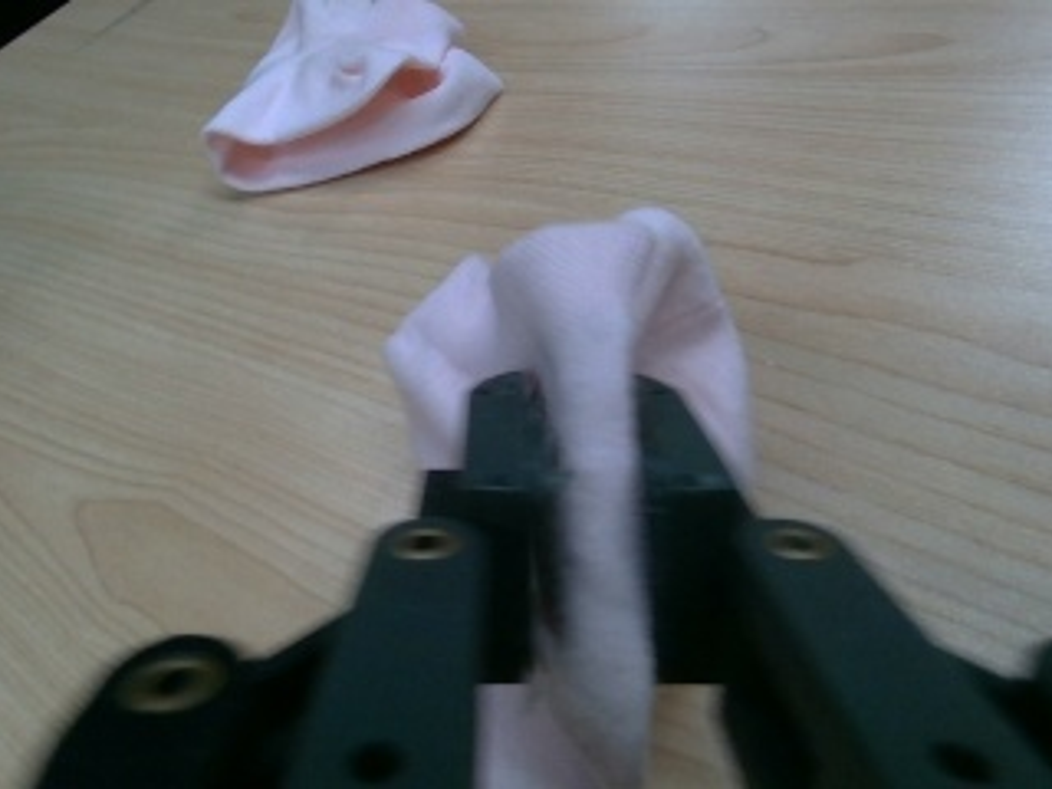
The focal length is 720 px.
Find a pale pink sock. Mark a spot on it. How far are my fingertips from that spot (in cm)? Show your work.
Where the fingertips would meet: pixel (568, 435), depth ≈ 11.2 cm
Pale pink sock: pixel (366, 87), depth ≈ 21.4 cm
Forward = object depth − fingertip depth = 21.4 − 11.2 = 10.2 cm
Right of the fingertips ≈ -5.2 cm
Down from the fingertips ≈ -9.9 cm
Total distance = √(forward² + right² + down²) = √(10.2² + (-5.2)² + (-9.9)²) = 15.1 cm
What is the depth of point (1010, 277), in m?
0.151
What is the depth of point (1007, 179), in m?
0.168
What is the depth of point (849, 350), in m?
0.150
